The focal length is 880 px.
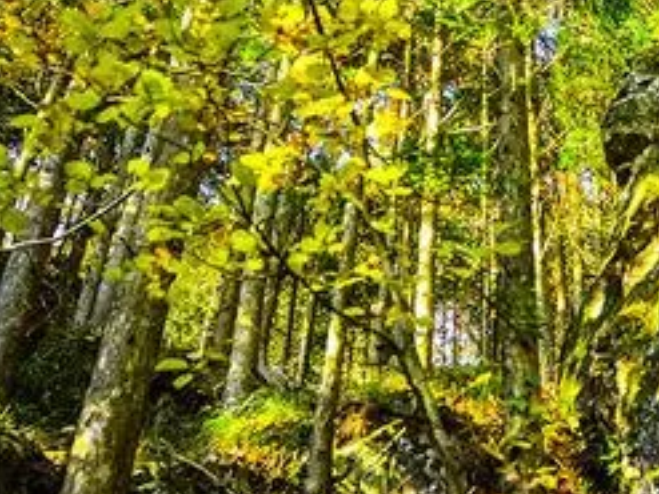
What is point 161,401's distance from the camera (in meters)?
9.83

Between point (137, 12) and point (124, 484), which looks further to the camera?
point (124, 484)

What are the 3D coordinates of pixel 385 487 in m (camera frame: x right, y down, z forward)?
(0.51, 2.07, 7.71)

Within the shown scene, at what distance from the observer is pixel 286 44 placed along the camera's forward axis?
2102 millimetres

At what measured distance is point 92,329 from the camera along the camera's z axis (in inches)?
469

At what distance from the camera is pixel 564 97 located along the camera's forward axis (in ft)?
45.8

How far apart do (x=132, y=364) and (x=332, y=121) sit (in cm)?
296

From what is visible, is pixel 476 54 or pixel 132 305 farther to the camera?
pixel 476 54

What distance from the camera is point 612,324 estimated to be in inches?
285

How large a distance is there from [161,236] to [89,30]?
0.56 metres

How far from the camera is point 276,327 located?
23929 mm

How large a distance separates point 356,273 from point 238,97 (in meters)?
0.89

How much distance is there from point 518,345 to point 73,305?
35.0ft

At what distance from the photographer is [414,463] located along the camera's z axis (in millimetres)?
7829

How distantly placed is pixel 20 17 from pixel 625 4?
35.8 ft

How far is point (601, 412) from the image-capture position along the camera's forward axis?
22.5 ft

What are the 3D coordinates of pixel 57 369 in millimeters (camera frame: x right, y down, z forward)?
(-2829, 1302, 10140)

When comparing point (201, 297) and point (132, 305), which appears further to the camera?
point (201, 297)

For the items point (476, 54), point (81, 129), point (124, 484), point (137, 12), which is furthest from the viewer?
point (476, 54)

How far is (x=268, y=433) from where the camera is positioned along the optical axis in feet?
28.4

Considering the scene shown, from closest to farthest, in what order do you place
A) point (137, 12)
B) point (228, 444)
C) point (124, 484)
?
point (137, 12), point (124, 484), point (228, 444)

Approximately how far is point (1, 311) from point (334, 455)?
10.1 feet

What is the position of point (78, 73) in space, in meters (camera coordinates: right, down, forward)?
(-0.55, -0.39, 2.12)
